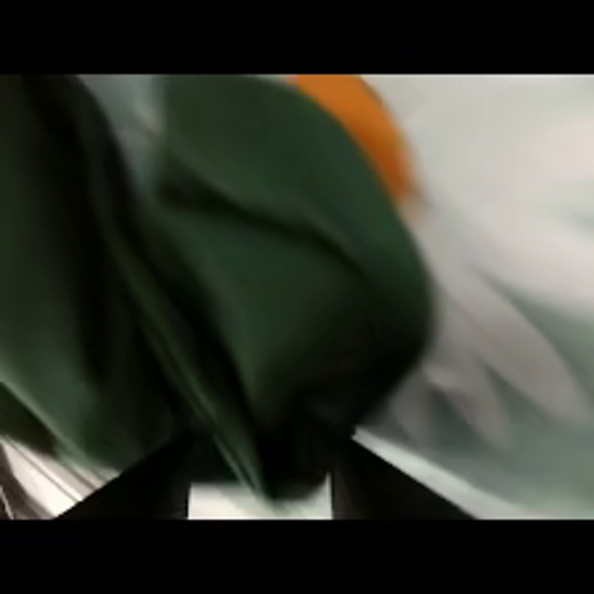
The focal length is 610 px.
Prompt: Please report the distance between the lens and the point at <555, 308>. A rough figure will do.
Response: Roughly 0.10 m.

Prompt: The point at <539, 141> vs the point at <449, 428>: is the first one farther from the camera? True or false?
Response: False.

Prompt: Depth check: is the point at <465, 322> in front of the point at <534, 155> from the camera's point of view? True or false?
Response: False.

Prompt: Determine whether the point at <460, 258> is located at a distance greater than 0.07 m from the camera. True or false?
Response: True.

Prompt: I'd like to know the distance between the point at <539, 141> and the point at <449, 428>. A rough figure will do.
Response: Roughly 0.07 m.

